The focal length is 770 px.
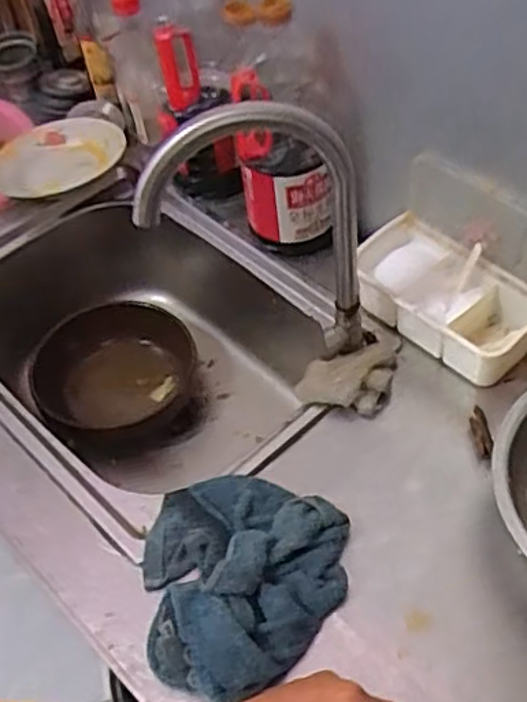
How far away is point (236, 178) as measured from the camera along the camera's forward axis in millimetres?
1061

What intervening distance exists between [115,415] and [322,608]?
0.510m

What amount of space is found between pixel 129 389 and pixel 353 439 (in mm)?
413

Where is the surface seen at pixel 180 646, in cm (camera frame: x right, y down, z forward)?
(-7.4, 26.1, 66.7)

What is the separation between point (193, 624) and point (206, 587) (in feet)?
0.112

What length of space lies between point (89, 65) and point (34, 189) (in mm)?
226

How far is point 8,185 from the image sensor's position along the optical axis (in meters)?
1.097

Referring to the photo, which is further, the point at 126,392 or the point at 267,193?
the point at 126,392

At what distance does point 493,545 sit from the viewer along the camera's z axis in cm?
70.7

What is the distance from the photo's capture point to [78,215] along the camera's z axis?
111.1 cm

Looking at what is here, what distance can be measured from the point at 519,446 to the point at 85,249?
0.711 m

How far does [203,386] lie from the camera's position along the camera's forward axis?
1.117 metres

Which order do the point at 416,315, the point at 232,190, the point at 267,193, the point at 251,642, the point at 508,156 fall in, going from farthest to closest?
the point at 232,190
the point at 267,193
the point at 416,315
the point at 508,156
the point at 251,642

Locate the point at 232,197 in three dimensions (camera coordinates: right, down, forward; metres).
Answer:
(-0.042, -0.211, 1.094)

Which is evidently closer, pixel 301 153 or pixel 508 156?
pixel 508 156

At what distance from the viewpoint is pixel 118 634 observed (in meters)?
0.718

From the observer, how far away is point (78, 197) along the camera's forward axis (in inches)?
42.69

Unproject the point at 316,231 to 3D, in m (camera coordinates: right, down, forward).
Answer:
(0.068, -0.147, 0.968)

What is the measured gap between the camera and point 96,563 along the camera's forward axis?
2.520 ft

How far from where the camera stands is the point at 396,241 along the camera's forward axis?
90.9 centimetres

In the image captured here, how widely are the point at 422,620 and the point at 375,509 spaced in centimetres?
12.4

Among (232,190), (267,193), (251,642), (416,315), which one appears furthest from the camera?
(232,190)

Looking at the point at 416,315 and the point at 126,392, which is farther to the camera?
the point at 126,392
